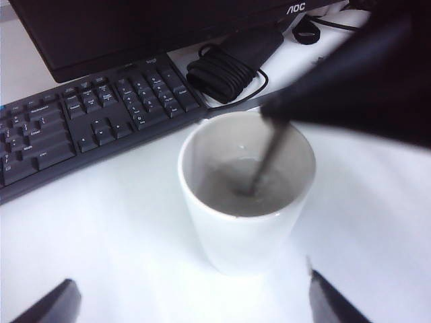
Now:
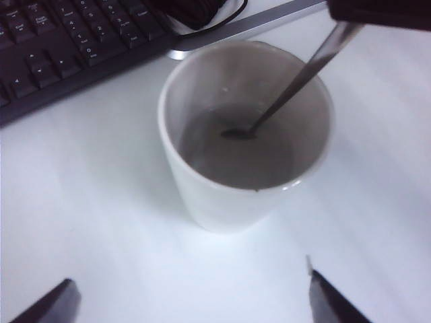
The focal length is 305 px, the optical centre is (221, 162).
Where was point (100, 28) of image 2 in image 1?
[149, 102]
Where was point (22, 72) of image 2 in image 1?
[88, 133]
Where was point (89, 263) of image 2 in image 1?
[118, 288]
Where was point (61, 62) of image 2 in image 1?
[118, 126]
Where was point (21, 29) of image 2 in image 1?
[91, 103]
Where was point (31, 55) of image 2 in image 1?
[96, 121]
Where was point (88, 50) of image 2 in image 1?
[139, 118]
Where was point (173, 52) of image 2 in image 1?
[204, 120]
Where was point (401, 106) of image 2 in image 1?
[408, 167]
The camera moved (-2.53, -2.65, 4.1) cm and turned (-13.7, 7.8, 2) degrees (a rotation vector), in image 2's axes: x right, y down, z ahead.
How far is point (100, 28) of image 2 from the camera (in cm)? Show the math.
In image 1: (149, 102)
Lens distortion: small
Corrected for the turn = (149, 102) rotated by (13.7, -7.8, -2) degrees = (91, 20)
Shift in x = 91 - 100 = -9 px, too small to triangulate
Depth by eye ~ 28.1 cm
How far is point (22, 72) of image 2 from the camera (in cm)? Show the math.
In image 1: (88, 133)
Lens distortion: small
Corrected for the turn = (88, 133) rotated by (13.7, -7.8, -2) degrees = (23, 57)
Shift in y = 57 - 72 = -15 px
Pixels from centre = 57 - 162 = -105 px
Depth = (focal length * move down - pixels from centre * move ahead) / shift = (305 * (-2.65) - (-105) * 4.1) / (-15) = (-808.25 - (-430.5)) / (-15) = -377.75 / (-15) = 25.2 cm
